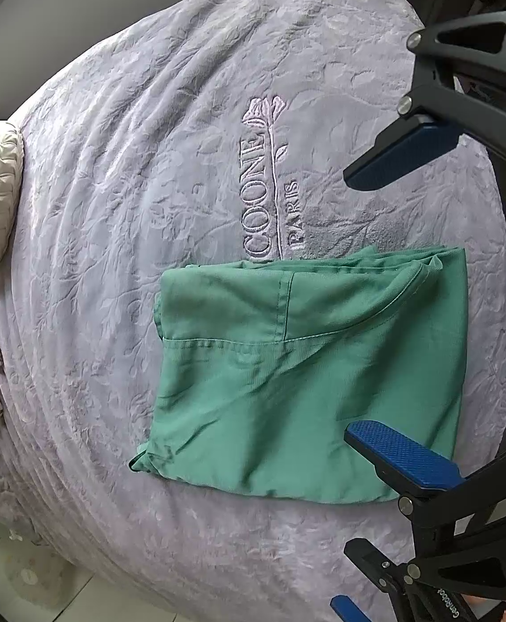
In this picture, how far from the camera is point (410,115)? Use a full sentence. The depth of point (410,115) is 58 millimetres.
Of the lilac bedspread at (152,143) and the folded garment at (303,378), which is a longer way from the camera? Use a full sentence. When the lilac bedspread at (152,143) and the folded garment at (303,378) are compared by camera distance, the farther is the lilac bedspread.
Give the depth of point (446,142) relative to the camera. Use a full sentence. The distance from the camera to point (446,142) is 59 millimetres.
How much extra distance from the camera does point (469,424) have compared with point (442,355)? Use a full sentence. The depth offset of point (469,424) relative to point (442,355) is 30 millimetres.
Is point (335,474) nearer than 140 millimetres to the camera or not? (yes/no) no
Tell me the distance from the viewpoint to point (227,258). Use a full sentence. As far as I can tell, point (227,258) is 262 millimetres from the camera.
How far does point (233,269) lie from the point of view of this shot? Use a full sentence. Looking through the camera, point (233,269) is about 216 millimetres away.
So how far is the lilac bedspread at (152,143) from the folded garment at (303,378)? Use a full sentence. Measured point to point, the lilac bedspread at (152,143) and the folded garment at (303,378) are 303 millimetres apart.
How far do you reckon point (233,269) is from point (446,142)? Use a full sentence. Going straight from point (233,269) to point (446,142) covers 176 millimetres.
